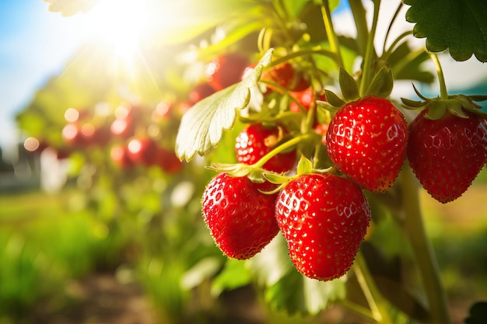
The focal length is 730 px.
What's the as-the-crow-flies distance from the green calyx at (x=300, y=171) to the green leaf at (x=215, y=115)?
39 mm

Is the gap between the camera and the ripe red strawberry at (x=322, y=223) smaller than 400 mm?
Yep

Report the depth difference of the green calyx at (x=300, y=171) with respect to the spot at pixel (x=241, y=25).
-72 mm

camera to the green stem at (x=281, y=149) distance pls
282 mm

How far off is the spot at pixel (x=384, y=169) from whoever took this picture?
260 mm

